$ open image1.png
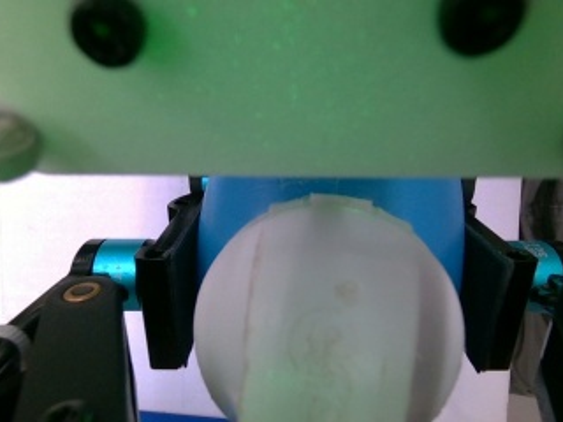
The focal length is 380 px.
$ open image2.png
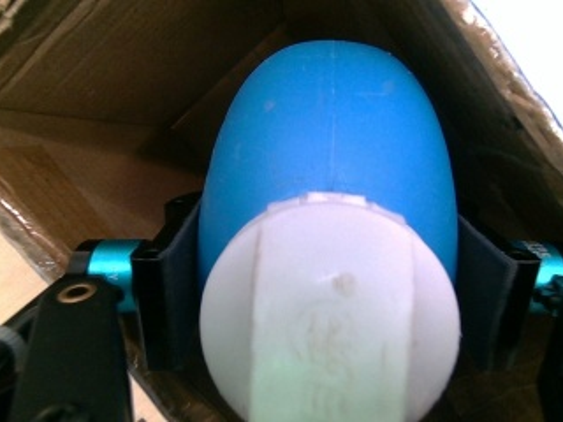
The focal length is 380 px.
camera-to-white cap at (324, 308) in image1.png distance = 0.06 meters.
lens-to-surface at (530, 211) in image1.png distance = 0.36 meters.
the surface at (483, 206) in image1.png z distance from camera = 0.33 meters.
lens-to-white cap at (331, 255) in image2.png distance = 0.06 meters.
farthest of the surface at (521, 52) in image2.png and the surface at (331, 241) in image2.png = The surface at (521, 52) in image2.png.
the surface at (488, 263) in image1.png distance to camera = 0.08 meters.
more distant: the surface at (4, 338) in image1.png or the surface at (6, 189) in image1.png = The surface at (6, 189) in image1.png.
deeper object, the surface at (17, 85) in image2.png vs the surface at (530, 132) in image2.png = The surface at (17, 85) in image2.png.
